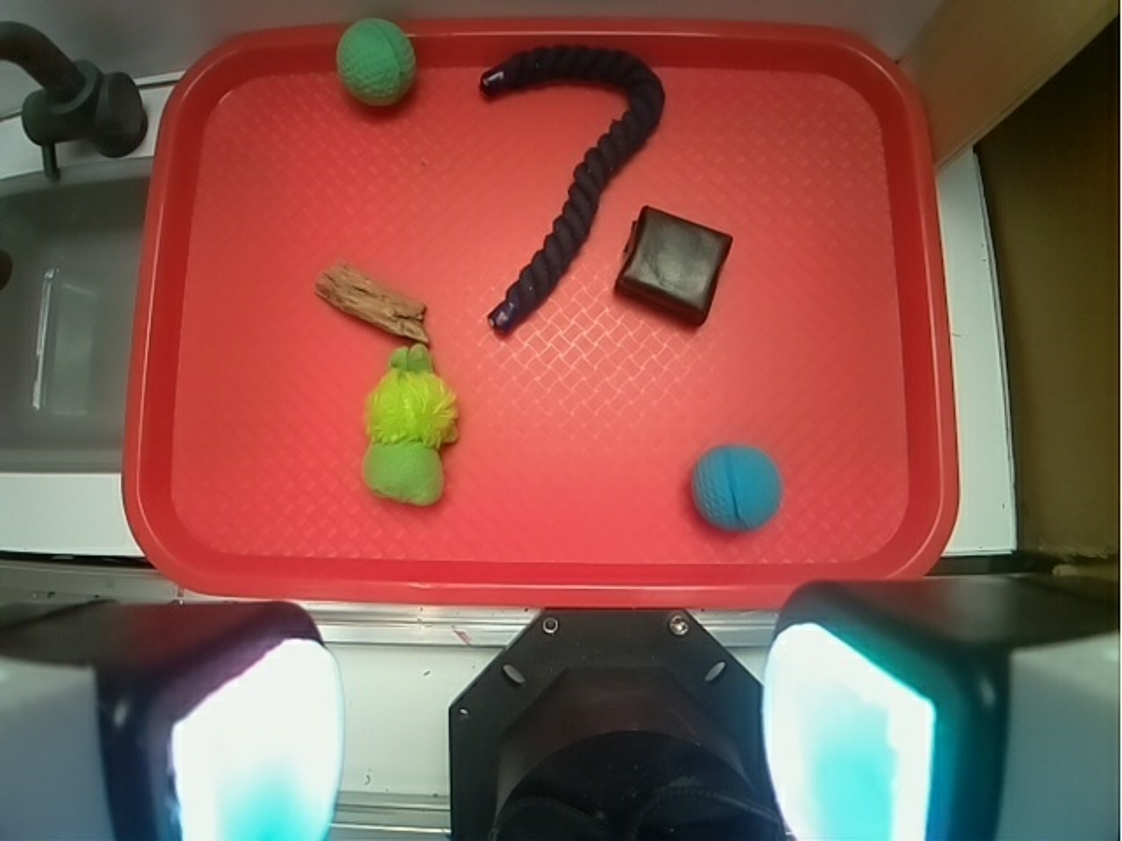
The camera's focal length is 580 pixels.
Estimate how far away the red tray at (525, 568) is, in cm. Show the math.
Actual size ≈ 39.5 cm
Opposite edges: (137, 310), (947, 318)
Apparent size = √((947 - 137)² + (318 - 310)²) = 810 px
Distance from the camera = focal length · actual size / apparent size = 580 · 39.5 / 810 = 28.3 cm
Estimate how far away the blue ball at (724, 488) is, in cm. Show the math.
Actual size ≈ 4.1 cm
Opposite edges: (691, 488), (782, 488)
Apparent size = 782 - 691 = 91 px
Distance from the camera = focal length · actual size / apparent size = 580 · 4.1 / 91 = 26.1 cm
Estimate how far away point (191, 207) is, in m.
0.291
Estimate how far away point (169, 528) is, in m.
0.272
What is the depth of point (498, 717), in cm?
24.9
